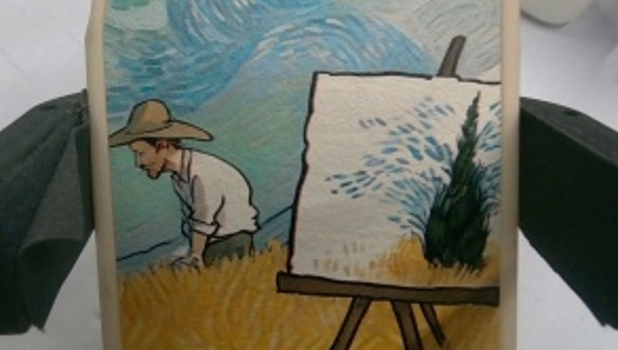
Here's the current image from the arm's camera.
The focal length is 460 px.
the swirling blue sky located at <294, 152> z-depth: 0.08 metres
estimated depth of the spot at <526, 264>: 0.18 metres
viewer distance to the spot at <574, 237>: 0.07 metres
distance the spot at <338, 30> to the swirling blue sky located at <294, 152>: 0.02 metres
sensor-to-spot at <296, 245> distance: 0.08 metres
